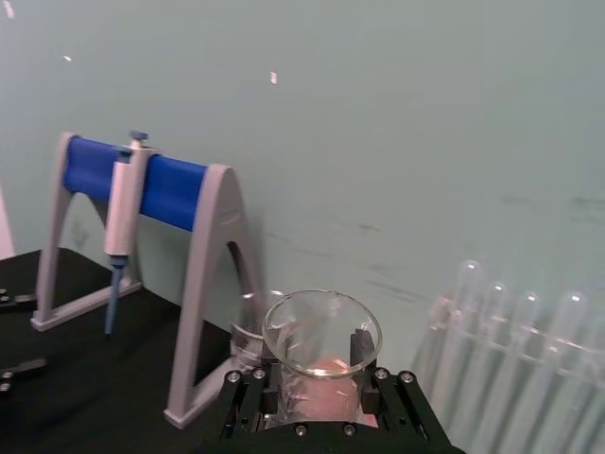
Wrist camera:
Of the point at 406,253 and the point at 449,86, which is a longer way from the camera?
Looking at the point at 406,253 and the point at 449,86, the one further back is the point at 406,253.
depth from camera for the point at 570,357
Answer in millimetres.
Looking through the camera, the point at 570,357 is about 310 mm away.
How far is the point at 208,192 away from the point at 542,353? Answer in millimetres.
The point at 542,353 lies at a distance from the point at 208,192 of about 337 mm.
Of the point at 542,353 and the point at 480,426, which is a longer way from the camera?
Out of the point at 542,353 and the point at 480,426, the one further from the camera is the point at 480,426.
